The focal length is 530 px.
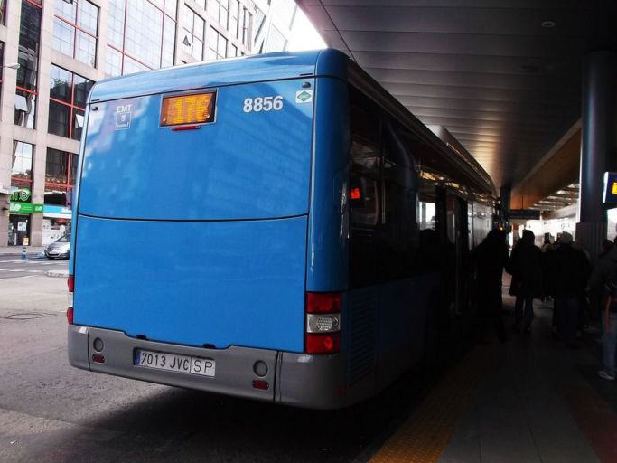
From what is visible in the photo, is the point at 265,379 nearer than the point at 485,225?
Yes

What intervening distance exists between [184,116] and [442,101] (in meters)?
13.7

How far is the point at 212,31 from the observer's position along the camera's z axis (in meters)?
62.6

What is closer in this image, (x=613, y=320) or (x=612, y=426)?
(x=612, y=426)

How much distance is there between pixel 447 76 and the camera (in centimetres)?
1392

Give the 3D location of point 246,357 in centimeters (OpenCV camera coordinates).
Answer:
(-45, 90, 377)

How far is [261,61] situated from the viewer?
398 cm

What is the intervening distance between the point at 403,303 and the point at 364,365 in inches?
44.0

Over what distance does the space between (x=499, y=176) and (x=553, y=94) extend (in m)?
20.5

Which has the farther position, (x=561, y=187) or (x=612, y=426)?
(x=561, y=187)

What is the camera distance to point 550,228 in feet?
85.0

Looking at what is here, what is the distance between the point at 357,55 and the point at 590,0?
528 centimetres

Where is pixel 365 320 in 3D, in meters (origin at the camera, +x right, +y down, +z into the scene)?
(0.44, 0.69, 4.09)

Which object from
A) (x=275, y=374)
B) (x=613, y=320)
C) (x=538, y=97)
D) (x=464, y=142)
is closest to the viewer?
(x=275, y=374)

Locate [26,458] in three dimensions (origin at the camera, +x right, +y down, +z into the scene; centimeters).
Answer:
(-201, 162, 372)

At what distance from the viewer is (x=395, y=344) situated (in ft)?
15.8

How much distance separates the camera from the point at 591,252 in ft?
35.8

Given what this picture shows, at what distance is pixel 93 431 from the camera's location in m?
4.28

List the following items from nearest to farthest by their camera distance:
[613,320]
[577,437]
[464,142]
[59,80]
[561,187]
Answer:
1. [577,437]
2. [613,320]
3. [464,142]
4. [561,187]
5. [59,80]

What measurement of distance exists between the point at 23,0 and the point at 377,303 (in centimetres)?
4331

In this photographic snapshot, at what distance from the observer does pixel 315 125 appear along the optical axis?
145 inches

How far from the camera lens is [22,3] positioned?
37676 mm

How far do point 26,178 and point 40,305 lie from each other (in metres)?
32.1
